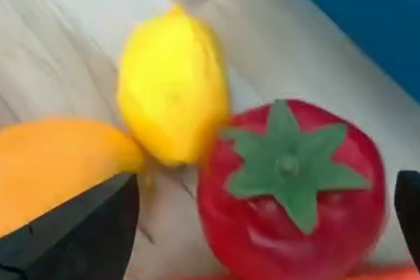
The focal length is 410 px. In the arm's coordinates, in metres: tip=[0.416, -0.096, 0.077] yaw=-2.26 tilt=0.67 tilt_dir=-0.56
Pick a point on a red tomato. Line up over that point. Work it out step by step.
Red tomato: at (290, 192)
Where the gripper would land: (271, 198)
Offset right in the picture ≈ 0.006 m
Offset up in the picture ≈ 0.001 m
Picture right, in the arm's axes = (cos(yaw), sin(yaw)) = (cos(-2.26), sin(-2.26)) = (-0.636, -0.772)
Picture up, in the arm's axes = (-sin(yaw), cos(yaw)) = (0.772, -0.636)
Move = offset right × picture right + offset up × picture up = 0.006 × (-0.636, -0.772) + 0.001 × (0.772, -0.636) = (-0.003, -0.005) m
New position = tip + move = (0.416, -0.096) + (-0.003, -0.005) = (0.413, -0.101) m
Distance to move = √((-0.003)² + (-0.005)²) = 0.006 m
Lined up before the move (within 0.02 m)? 0.006 < 0.02, so yes
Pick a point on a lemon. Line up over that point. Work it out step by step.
Lemon: at (172, 82)
Where the gripper would land: (271, 198)
Offset right in the picture ≈ -0.037 m
Offset up in the picture ≈ 0.046 m
Picture right, in the arm's axes = (cos(yaw), sin(yaw)) = (cos(-2.26), sin(-2.26)) = (-0.636, -0.772)
Picture up, in the arm's axes = (-sin(yaw), cos(yaw)) = (0.772, -0.636)
Move = offset right × picture right + offset up × picture up = -0.037 × (-0.636, -0.772) + 0.046 × (0.772, -0.636) = (0.059, -0.001) m
New position = tip + move = (0.416, -0.096) + (0.059, -0.001) = (0.475, -0.097) m
Distance to move = √(0.059² + (-0.001)²) = 0.059 m
Lined up before the move (within 0.02 m)? 0.059 ≥ 0.02, so no
